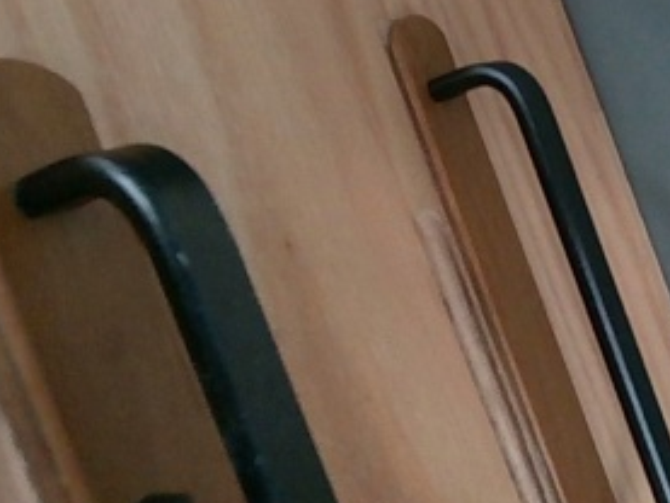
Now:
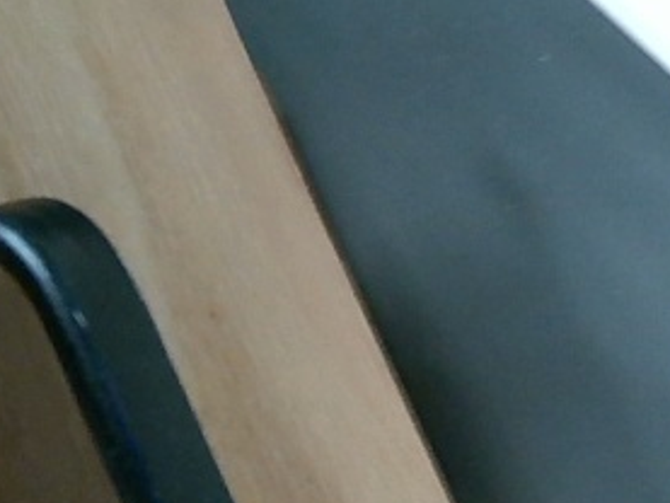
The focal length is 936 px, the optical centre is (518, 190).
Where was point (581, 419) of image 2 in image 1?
out of view
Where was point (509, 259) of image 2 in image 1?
out of view
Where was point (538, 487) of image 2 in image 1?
out of view
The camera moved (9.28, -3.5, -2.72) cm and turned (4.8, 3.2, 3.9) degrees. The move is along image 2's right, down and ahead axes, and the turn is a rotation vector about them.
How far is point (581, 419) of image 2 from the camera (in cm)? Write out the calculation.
Same point in image 1: out of view, so can't triangulate
Depth ~ 39.8 cm
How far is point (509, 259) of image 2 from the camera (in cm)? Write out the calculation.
Same point in image 1: out of view, so can't triangulate
Depth ~ 39.6 cm
